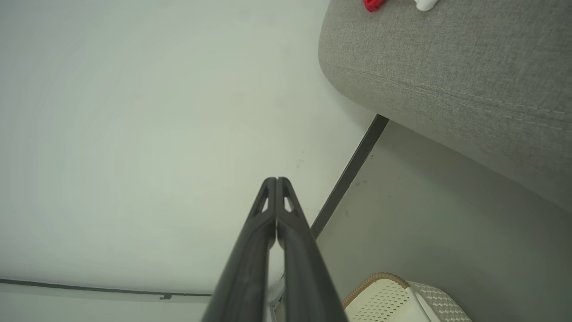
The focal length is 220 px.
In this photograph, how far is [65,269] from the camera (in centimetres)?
67.0

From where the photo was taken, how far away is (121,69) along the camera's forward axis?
1.440 feet

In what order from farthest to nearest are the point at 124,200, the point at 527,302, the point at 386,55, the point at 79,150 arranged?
the point at 124,200 → the point at 79,150 → the point at 527,302 → the point at 386,55

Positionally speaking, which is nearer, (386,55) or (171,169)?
(386,55)

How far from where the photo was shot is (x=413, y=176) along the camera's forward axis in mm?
544

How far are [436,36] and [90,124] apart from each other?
25.20 inches

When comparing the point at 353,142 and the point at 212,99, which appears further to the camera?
the point at 353,142

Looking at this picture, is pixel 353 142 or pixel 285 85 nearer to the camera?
pixel 285 85

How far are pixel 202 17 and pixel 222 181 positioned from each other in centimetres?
39.0

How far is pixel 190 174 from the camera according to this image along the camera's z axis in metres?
0.601

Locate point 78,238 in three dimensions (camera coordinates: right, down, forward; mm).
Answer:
(-614, 175, 622)

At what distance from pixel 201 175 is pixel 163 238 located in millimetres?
270

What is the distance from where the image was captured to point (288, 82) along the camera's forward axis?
525mm

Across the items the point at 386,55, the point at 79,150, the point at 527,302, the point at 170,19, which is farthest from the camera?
the point at 79,150

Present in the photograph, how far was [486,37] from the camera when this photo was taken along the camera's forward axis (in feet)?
0.464

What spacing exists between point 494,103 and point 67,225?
0.902m

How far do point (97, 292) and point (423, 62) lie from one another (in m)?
1.060

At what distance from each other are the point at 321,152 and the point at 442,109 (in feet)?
1.513

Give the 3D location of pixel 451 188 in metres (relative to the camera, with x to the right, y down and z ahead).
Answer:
(0.348, 0.019, 0.457)

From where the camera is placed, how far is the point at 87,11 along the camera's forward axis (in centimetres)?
37.4

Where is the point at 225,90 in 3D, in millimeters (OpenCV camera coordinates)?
(-140, -204, 505)

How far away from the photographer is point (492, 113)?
0.152m

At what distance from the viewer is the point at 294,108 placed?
22.20 inches
